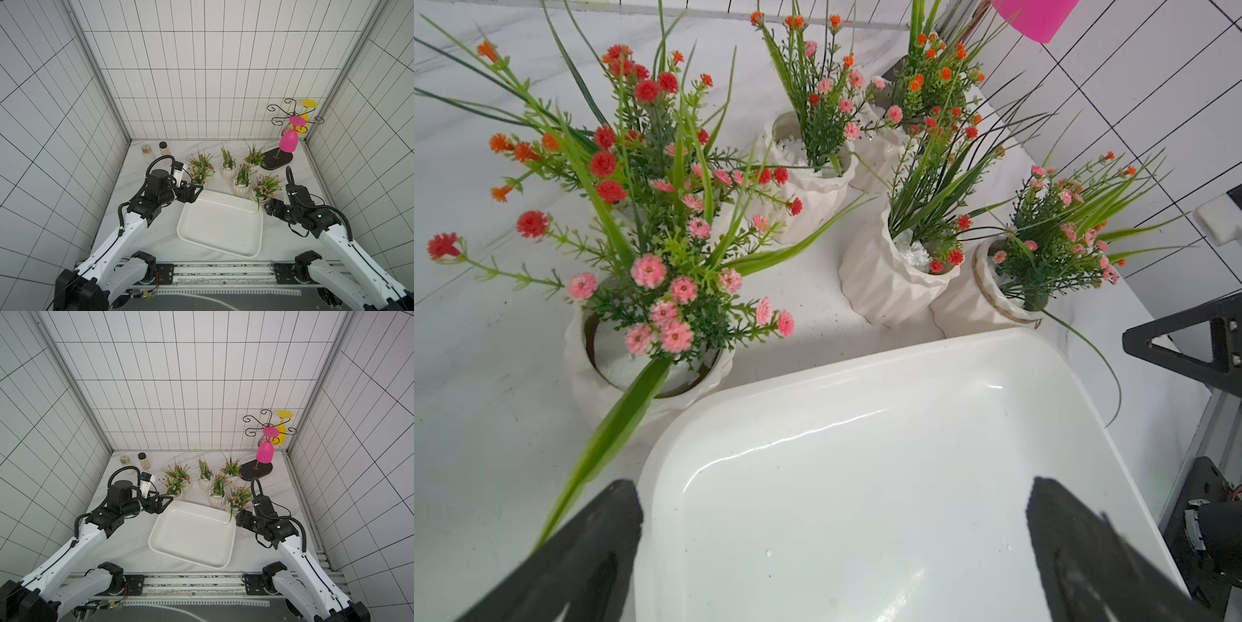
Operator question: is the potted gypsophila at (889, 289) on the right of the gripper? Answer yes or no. yes
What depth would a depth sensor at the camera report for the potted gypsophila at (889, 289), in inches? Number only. 13.1
